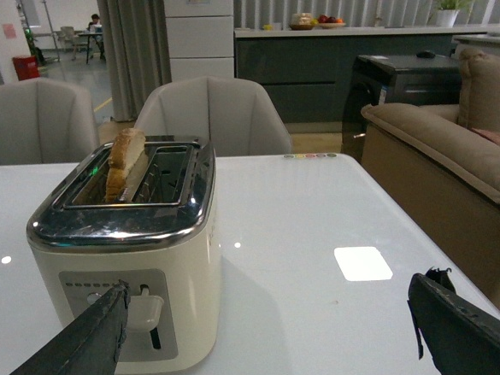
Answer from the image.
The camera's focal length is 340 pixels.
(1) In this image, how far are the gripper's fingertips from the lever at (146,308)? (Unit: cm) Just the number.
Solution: 18.0
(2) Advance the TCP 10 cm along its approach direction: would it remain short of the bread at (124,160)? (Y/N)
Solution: Y
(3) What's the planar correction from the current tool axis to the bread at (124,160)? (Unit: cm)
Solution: left 11.1, then down 5.6
